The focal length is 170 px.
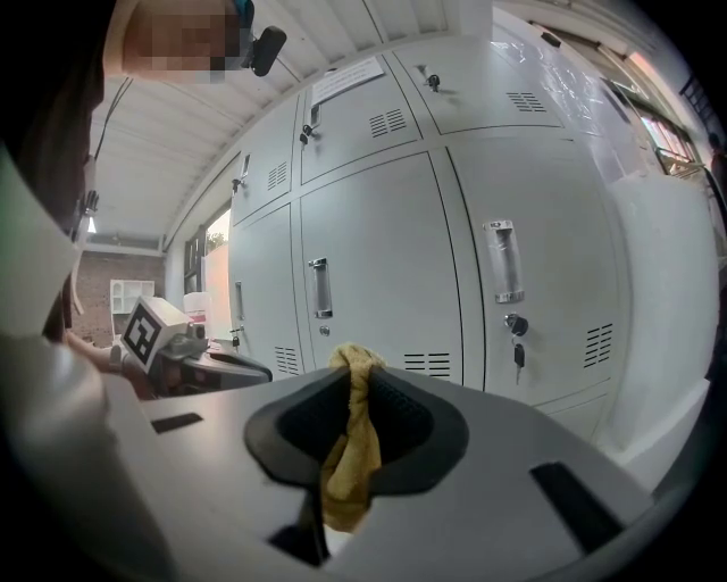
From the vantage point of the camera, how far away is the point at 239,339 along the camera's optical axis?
0.429 metres

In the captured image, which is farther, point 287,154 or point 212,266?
point 212,266

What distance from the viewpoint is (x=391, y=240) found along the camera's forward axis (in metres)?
0.259

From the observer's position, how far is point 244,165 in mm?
448

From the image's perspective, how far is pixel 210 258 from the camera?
2058mm

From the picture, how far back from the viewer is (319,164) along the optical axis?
317 mm

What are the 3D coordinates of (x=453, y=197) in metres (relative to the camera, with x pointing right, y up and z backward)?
(0.135, 0.132, -0.220)

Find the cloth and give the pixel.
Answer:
(351,455)

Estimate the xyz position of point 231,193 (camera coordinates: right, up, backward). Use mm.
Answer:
(-1703, 1204, -1750)

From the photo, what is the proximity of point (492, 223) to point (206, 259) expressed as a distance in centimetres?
331.2

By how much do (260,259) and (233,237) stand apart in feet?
0.600

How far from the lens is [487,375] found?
19.7 centimetres

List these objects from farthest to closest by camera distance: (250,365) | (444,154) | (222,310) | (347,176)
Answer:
(222,310) → (347,176) → (444,154) → (250,365)

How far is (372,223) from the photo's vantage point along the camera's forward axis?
27.1cm

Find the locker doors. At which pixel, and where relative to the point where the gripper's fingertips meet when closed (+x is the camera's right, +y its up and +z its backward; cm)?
[375,283], offset (2.8, 5.8, -16.3)

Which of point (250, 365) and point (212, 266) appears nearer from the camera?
point (250, 365)

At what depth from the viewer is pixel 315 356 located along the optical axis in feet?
1.038

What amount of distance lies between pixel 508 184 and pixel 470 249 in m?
0.119

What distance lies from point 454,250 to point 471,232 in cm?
3.7
